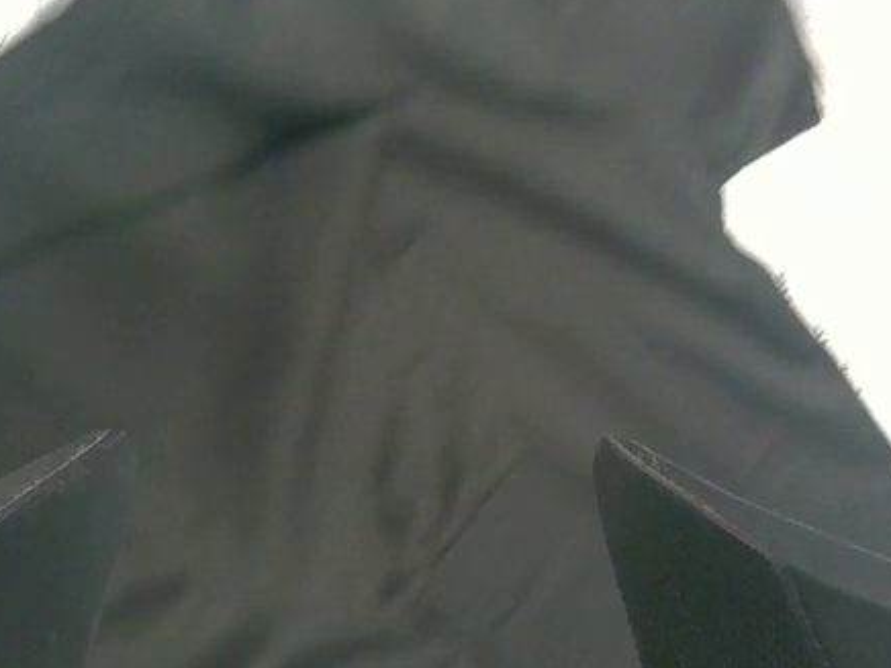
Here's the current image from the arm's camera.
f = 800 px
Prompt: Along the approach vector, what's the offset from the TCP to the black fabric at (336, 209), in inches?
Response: About 4.4in

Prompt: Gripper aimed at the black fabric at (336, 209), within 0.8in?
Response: No

